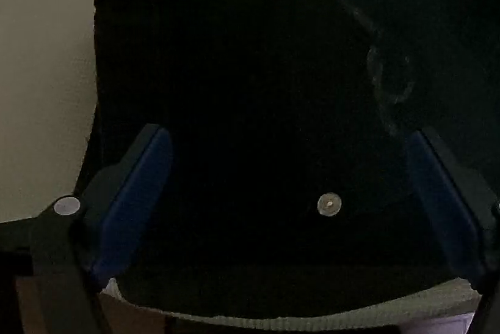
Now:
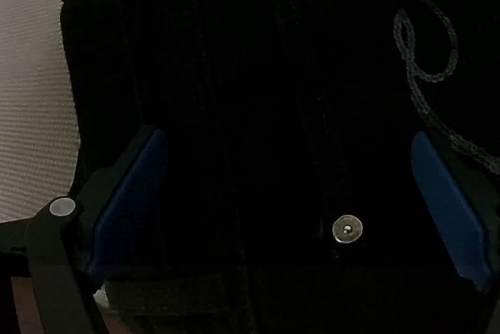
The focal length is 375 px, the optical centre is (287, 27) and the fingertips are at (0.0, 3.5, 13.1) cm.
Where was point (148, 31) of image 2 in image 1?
[174, 45]
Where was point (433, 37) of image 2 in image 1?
[396, 69]
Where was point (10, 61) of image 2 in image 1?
[12, 49]
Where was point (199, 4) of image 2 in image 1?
[220, 29]
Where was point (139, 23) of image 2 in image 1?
[166, 37]
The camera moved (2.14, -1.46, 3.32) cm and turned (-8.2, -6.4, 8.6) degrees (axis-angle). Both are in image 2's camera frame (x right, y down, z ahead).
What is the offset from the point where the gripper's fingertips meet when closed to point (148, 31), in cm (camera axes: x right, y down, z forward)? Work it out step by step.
Same point in image 1: (174, 45)
Lens distortion: small
With the camera's turn undone = (174, 45) rotated by (8.2, 6.4, -8.6) degrees = (218, 5)
Parallax in x = 218 - 148 = 70 px
Pixels from centre = 218 - 287 = -69 px
Depth = (focal length × move right - pixels from centre × move ahead) / parallax = (375 × 2.14 - (-69) × 3.32) / 70 = (802.5 - (-229.08)) / 70 = 1031.58 / 70 = 14.7 cm
Right of the camera ≈ -5.7 cm
Down from the camera ≈ 0.2 cm
Offset = (right, down, depth) - fingertips = (-5.7, 0.2, 14.7) - (0.0, 3.5, 13.1) = (-5.7, -3.3, 1.6) cm
Would closing now pinch that exact spot? no
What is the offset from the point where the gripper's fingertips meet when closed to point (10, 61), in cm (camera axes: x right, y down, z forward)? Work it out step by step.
Same point in image 1: (12, 49)
Lens distortion: too large to triangulate
Estimated depth ≈ 21.6 cm
Right of the camera ≈ -20.0 cm
Down from the camera ≈ 2.5 cm
Offset = (right, down, depth) - fingertips = (-20.0, 2.5, 21.6) - (0.0, 3.5, 13.1) = (-20.0, -1.0, 8.5) cm
Would closing now pinch that exact spot? no
